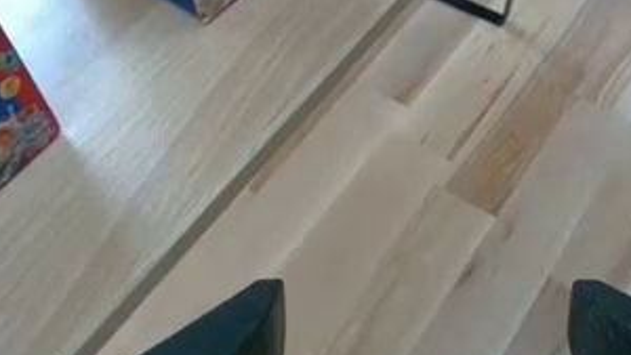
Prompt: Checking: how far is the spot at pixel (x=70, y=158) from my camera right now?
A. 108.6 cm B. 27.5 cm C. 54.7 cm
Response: B.

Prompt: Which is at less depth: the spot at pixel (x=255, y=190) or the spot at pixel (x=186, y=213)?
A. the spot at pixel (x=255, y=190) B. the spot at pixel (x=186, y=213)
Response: B.

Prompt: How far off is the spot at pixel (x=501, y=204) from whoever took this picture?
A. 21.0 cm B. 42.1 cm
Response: B.

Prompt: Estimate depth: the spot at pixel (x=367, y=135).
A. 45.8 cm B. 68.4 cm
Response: A.

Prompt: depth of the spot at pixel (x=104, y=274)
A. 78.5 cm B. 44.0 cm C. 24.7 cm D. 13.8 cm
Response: C.

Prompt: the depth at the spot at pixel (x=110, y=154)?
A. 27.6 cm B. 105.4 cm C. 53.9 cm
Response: A.

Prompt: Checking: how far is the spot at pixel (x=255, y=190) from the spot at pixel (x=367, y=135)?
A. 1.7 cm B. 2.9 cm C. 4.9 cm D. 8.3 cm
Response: D.

